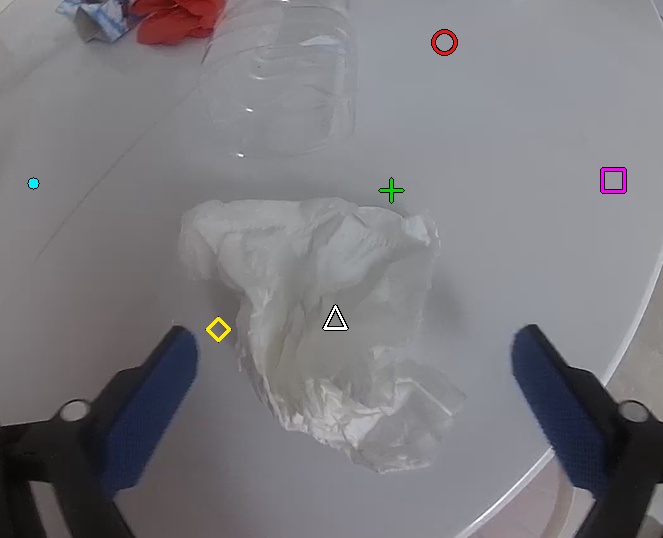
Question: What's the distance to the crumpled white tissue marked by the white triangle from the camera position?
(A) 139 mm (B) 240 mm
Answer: A

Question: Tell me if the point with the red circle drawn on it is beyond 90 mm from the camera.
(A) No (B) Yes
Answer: B

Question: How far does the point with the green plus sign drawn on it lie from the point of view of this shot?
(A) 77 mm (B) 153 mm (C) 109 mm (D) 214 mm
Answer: B

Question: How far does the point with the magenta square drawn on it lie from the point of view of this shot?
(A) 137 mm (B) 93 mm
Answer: A

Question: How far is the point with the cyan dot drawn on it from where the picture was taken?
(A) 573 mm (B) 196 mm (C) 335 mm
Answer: B

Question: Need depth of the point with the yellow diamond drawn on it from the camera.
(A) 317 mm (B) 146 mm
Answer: B

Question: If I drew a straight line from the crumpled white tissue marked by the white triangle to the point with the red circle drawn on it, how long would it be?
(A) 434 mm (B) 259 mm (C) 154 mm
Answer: C

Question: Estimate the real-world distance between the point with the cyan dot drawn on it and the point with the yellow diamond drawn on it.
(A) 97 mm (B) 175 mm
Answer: B

